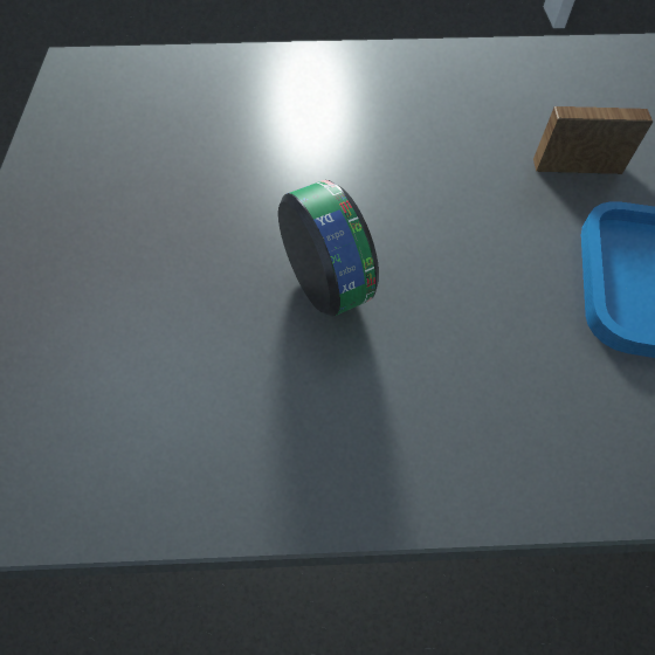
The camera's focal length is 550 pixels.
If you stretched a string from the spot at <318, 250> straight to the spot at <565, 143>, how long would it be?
Approximately 0.248 meters.
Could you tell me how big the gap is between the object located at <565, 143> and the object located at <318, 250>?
Approximately 0.194 meters.
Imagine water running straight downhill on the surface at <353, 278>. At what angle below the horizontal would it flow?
Approximately 69°.
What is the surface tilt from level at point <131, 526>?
Approximately 0°.
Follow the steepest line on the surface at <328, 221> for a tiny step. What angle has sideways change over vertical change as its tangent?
Approximately 74°.
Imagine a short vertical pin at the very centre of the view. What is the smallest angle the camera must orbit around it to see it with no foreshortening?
Approximately 58°.
